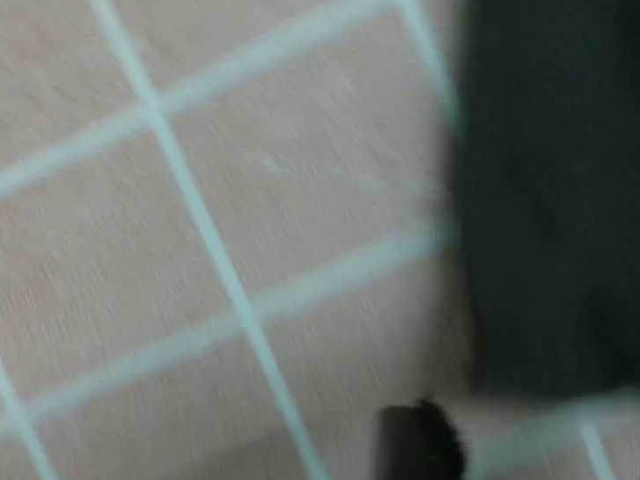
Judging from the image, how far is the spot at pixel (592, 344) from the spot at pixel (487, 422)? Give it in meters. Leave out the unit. 0.022
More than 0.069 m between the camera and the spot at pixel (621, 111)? yes
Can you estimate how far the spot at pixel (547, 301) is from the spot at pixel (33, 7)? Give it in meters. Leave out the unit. 0.101
